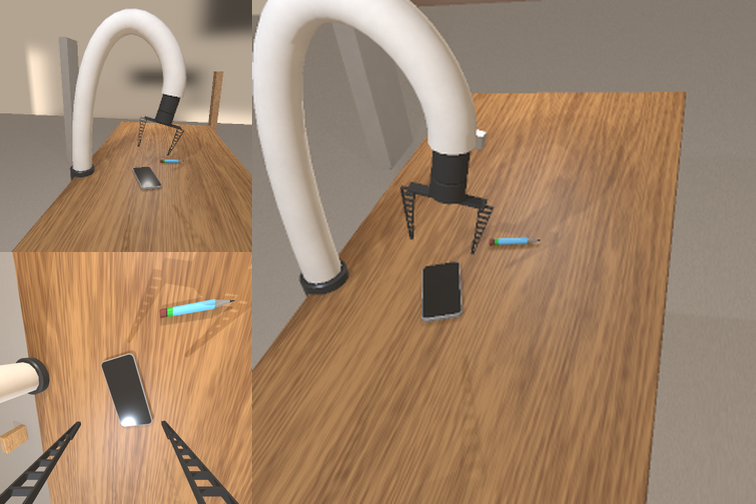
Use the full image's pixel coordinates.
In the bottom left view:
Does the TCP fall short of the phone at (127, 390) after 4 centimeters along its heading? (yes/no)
Yes.
